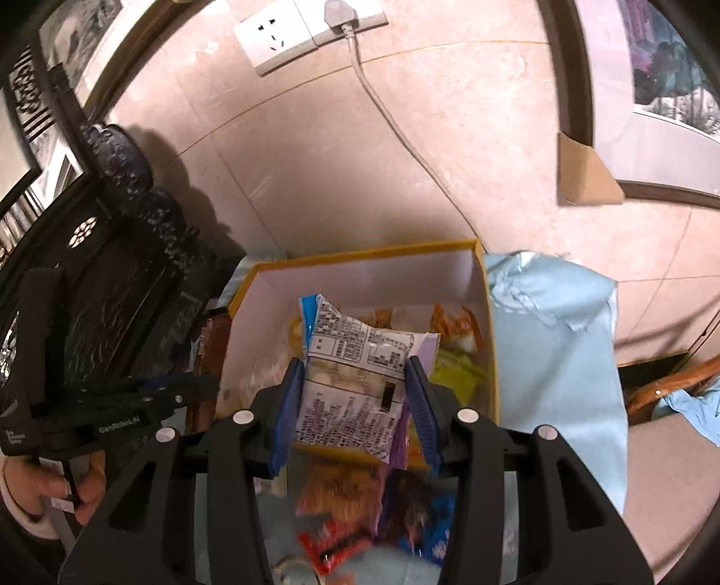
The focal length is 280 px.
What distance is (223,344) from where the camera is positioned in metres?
0.203

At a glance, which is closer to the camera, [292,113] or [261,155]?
[292,113]

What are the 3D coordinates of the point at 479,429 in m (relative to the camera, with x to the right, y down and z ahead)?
(0.036, 0.039, 0.068)

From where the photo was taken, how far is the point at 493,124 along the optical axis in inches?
10.01

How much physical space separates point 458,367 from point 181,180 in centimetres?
54.7

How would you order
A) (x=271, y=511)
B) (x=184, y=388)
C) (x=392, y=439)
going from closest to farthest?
(x=392, y=439) → (x=184, y=388) → (x=271, y=511)

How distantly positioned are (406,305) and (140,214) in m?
0.500

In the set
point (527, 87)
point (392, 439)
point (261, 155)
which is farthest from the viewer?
point (261, 155)

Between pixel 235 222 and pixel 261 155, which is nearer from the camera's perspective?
pixel 261 155

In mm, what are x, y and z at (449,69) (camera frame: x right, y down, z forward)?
(102, -250, 217)

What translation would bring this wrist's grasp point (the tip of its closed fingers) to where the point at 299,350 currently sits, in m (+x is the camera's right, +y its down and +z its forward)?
(-0.078, 0.037, 0.230)

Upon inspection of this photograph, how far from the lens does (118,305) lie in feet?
1.215

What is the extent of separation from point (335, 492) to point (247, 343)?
0.797 ft

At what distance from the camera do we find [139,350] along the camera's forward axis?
1.313ft

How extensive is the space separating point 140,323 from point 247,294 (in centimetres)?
25.9

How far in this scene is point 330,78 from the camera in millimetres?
254

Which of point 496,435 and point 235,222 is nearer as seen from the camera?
point 496,435

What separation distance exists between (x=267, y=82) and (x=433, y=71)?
20.5cm

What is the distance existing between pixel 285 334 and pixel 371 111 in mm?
369

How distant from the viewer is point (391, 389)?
123 mm

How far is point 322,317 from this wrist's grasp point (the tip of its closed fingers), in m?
0.032

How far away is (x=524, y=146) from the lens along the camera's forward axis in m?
0.260

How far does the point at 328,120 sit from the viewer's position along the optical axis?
0.301 m

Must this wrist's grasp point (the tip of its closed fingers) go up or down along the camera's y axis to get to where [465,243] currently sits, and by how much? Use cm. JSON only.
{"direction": "up", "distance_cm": 9.4}

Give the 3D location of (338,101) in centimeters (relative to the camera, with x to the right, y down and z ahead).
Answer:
(-2.3, -23.6, 27.8)

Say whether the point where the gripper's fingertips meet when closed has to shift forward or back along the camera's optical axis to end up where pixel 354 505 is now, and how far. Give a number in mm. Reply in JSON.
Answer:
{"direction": "forward", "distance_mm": 92}

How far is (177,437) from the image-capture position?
6.2cm
